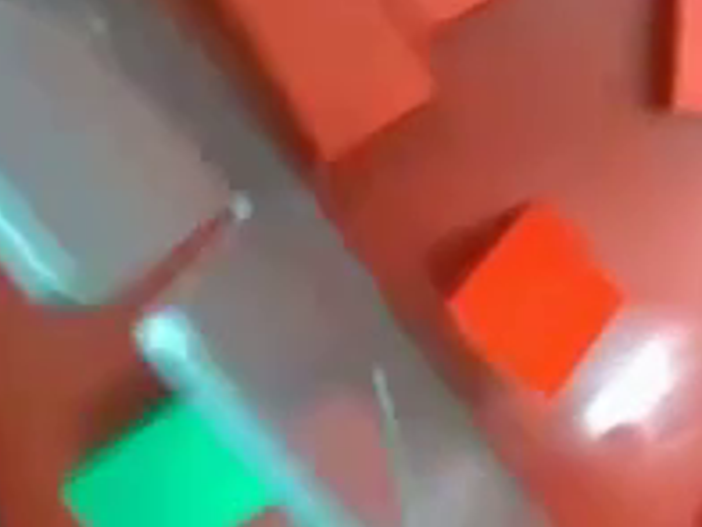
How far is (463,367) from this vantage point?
0.849 feet

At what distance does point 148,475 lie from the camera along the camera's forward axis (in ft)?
0.791

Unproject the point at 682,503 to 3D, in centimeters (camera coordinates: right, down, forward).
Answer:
(7.8, 5.6, 26.6)

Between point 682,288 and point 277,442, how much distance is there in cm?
19.3

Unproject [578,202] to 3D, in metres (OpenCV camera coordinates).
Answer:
(0.050, -0.013, 0.254)

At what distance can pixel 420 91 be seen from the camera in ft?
0.770

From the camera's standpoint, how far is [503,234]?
0.235 meters

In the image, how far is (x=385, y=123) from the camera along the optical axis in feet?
0.771

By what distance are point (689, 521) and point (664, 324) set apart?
49 millimetres

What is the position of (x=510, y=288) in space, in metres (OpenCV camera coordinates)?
(0.032, 0.005, 0.234)

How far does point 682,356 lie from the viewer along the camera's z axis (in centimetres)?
25.9

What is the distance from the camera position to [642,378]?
0.261m

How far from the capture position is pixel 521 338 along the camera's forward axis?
235 millimetres

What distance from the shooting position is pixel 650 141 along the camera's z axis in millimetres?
251
